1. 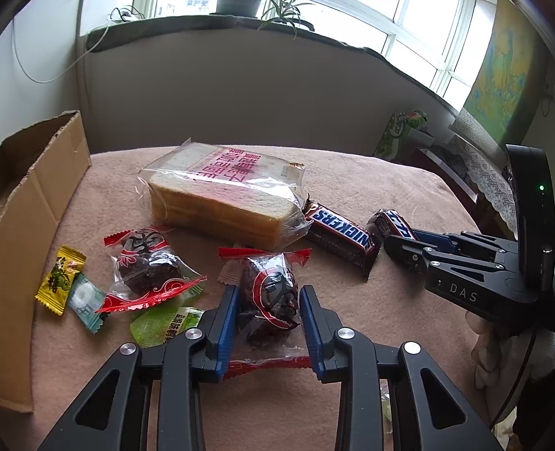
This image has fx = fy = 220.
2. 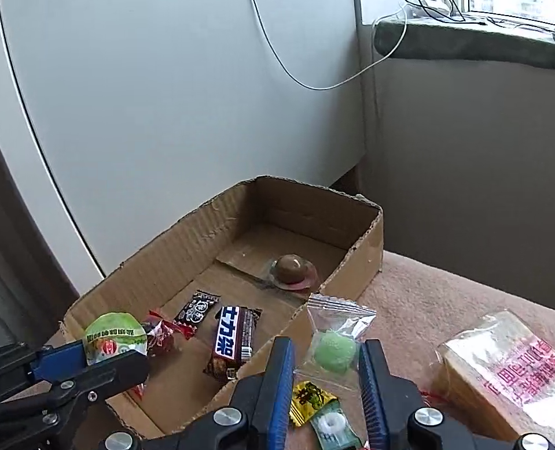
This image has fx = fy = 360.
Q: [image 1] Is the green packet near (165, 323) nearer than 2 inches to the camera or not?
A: no
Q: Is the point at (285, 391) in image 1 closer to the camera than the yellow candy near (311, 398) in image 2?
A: yes
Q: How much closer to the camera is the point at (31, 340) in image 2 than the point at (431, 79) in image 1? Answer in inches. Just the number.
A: 36.1
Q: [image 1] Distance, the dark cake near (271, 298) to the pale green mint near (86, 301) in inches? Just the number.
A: 4.5
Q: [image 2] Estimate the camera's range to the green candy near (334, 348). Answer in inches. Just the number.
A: 4.6
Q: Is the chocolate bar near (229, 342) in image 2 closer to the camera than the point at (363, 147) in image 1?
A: yes
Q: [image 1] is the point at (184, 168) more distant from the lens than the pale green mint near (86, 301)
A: yes
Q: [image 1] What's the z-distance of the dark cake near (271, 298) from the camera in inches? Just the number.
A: 4.0
